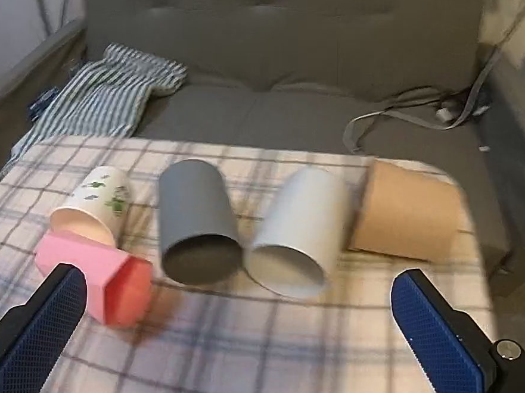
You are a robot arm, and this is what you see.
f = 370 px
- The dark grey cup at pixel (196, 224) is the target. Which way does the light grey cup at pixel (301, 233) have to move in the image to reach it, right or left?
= left
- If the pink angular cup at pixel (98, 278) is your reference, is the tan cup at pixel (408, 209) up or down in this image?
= up
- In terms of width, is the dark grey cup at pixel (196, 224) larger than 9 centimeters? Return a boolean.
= false
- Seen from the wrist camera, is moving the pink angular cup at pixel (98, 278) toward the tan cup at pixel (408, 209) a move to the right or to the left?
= right
